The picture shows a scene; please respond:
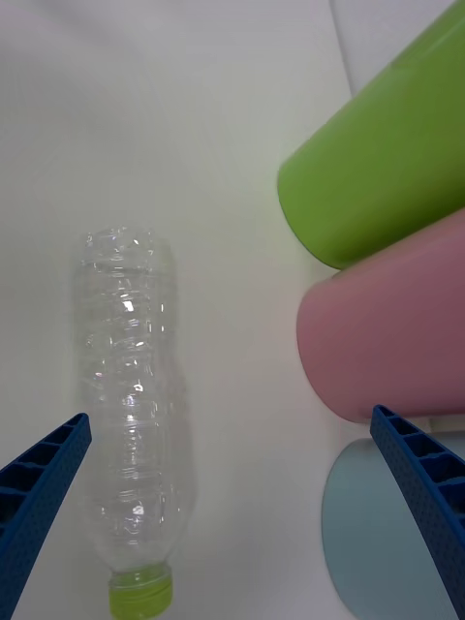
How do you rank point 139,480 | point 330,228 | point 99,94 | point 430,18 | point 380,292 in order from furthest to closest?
point 430,18 > point 330,228 > point 99,94 > point 380,292 > point 139,480

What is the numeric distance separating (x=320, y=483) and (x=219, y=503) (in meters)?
0.101

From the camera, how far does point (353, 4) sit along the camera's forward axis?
2.066 feet

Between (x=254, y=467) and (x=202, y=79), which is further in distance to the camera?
(x=202, y=79)

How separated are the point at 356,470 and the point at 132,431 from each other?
7.81 inches

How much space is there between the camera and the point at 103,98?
317 millimetres

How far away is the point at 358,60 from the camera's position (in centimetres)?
60.4

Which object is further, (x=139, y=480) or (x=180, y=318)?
(x=180, y=318)

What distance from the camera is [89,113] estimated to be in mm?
305

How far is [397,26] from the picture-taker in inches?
21.78

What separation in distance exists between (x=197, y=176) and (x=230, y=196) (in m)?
0.037

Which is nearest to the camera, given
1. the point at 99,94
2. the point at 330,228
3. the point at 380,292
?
the point at 380,292

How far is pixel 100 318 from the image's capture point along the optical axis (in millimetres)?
249

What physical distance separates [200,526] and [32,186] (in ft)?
0.844

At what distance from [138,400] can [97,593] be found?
10.7cm

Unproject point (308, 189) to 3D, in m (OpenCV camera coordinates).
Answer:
(0.079, -0.122, 0.376)

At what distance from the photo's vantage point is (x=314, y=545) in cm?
29.8

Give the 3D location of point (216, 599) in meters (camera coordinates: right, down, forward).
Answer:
(-0.008, 0.186, 0.244)

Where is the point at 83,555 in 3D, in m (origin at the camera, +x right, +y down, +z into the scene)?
(-0.081, 0.136, 0.211)

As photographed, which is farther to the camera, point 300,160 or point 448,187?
point 300,160

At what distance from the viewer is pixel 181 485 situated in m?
0.254

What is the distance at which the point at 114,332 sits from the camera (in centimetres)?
24.3

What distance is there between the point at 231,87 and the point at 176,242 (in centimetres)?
22.7
